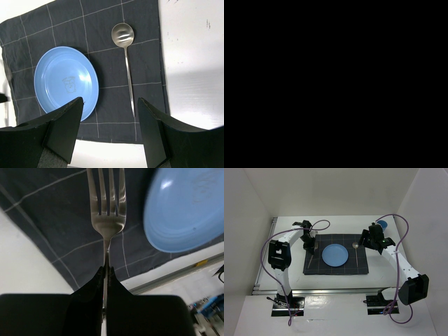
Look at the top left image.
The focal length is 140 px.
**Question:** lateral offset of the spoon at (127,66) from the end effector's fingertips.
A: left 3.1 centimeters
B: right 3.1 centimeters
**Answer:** B

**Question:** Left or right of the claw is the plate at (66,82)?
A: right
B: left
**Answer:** B

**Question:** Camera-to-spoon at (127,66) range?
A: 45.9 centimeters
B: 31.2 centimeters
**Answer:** B

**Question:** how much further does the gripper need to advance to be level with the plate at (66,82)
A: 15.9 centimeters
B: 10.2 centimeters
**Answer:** A

